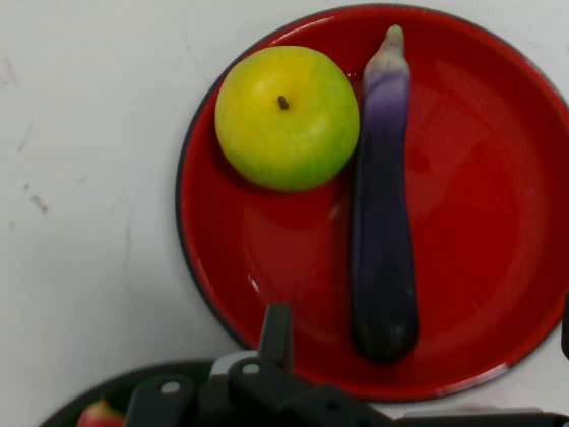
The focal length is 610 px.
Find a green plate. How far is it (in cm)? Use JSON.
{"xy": [122, 385], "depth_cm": 30.8}
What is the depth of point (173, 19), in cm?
41.1
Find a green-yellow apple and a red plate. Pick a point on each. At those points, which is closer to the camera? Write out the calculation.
Green-yellow apple: at (286, 117), depth ≈ 31.9 cm
Red plate: at (487, 203), depth ≈ 37.2 cm
Depths: 31.9 < 37.2
Answer: green-yellow apple
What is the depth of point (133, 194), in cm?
37.8
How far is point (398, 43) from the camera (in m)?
0.362
